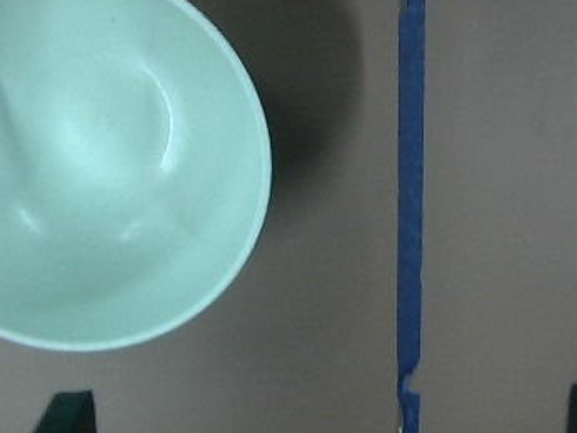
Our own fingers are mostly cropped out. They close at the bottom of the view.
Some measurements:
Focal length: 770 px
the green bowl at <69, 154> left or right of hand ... Left.
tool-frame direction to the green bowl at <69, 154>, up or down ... Up.
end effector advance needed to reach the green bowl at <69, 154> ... 14.5 centimeters.
